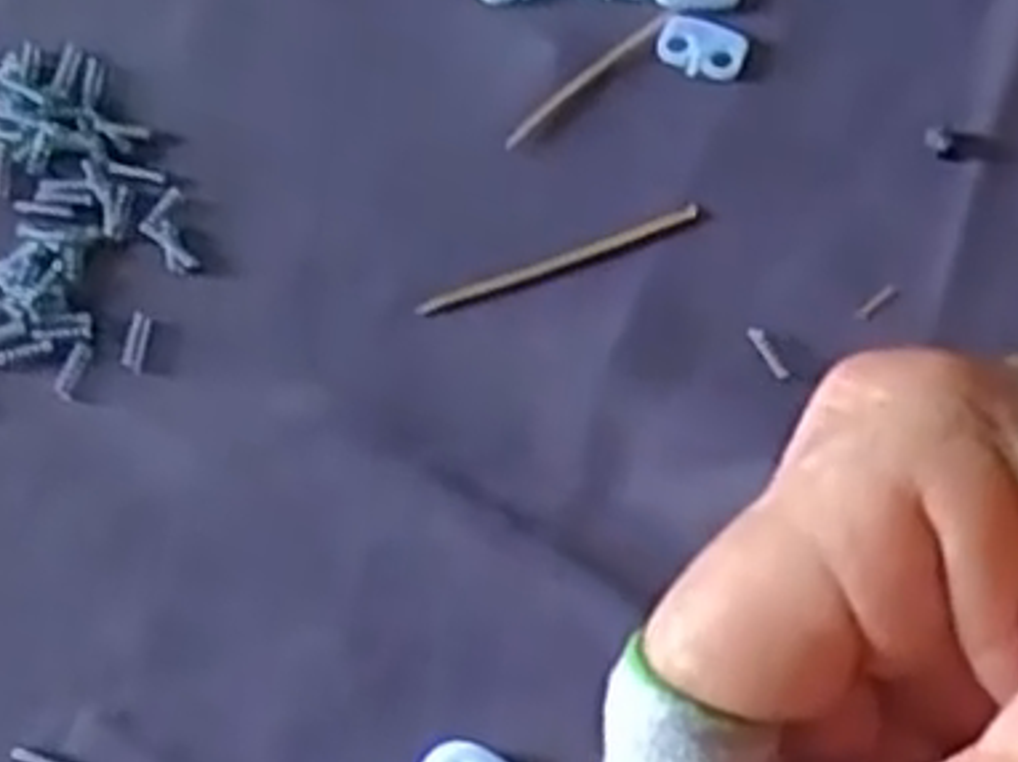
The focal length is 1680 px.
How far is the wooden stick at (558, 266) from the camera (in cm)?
34.2
